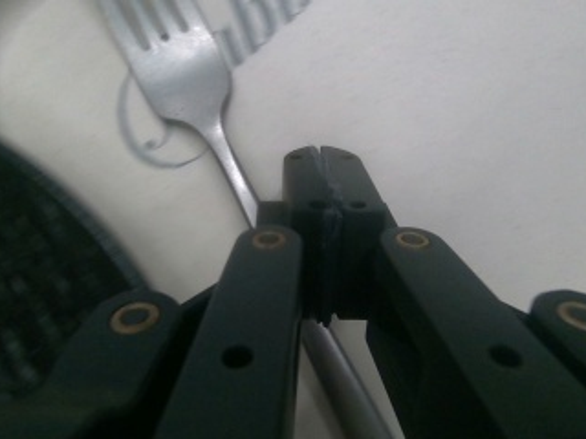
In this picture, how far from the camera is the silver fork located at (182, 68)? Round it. 11 cm
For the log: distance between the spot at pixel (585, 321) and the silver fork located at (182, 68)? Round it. 11 cm
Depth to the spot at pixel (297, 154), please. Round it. 11 cm
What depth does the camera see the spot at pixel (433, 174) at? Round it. 11 cm
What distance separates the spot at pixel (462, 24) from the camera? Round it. 11 cm
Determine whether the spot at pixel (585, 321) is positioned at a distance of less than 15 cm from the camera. yes
